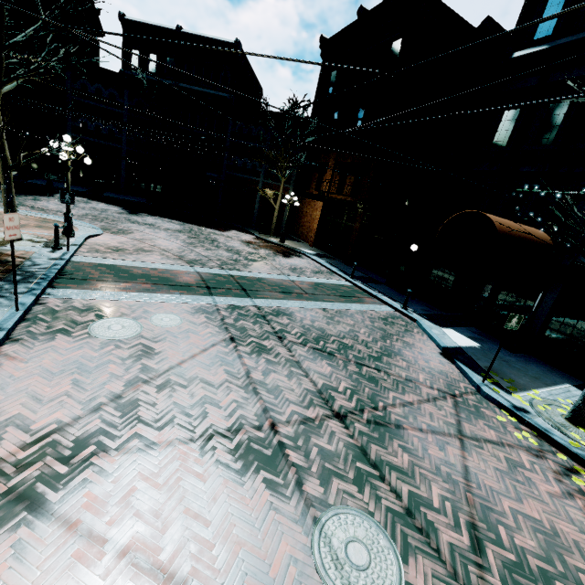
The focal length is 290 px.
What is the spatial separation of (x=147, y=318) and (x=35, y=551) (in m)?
4.98

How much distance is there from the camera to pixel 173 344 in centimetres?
643

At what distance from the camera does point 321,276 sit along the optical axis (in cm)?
1526

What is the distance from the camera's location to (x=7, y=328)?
5.43m

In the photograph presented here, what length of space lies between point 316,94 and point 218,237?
15.1m

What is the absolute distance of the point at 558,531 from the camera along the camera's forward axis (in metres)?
4.16

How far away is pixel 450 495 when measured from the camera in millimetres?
4320

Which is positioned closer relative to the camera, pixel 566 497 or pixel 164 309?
pixel 566 497

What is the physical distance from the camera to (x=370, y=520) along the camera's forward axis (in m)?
3.70

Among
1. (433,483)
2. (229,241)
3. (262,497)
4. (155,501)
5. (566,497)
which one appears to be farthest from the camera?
(229,241)

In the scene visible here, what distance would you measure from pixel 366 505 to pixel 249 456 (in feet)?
5.53

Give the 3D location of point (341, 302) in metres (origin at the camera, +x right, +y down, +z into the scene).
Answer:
(2.00, 0.39, 11.95)

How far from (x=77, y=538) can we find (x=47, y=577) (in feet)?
1.04

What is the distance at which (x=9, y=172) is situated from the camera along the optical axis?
361 inches

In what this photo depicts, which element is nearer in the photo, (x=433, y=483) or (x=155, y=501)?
(x=155, y=501)

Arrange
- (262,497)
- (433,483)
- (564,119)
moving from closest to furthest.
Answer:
(262,497)
(433,483)
(564,119)

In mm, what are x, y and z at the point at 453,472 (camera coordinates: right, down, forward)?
(2631, 2929, 4770)

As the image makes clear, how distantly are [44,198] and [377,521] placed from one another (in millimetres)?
23854

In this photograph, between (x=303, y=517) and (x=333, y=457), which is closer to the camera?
(x=303, y=517)

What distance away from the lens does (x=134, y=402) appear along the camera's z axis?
465 centimetres

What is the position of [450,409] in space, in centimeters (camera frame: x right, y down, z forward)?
(346, 258, 641)

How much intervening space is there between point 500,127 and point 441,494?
1390cm

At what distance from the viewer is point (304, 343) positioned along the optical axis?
7855mm
